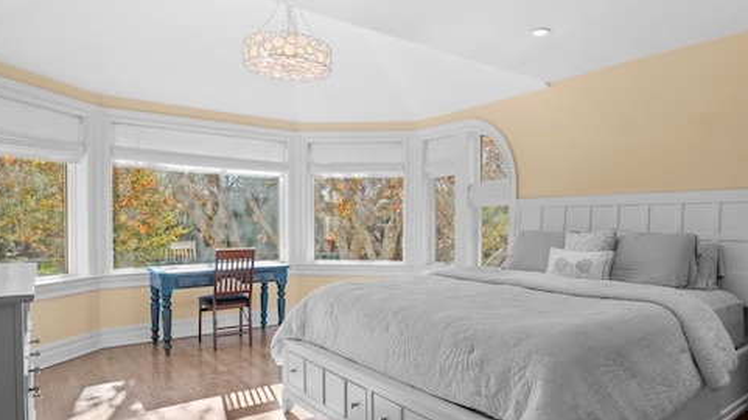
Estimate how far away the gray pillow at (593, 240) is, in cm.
337.2
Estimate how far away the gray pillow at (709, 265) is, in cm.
313.5
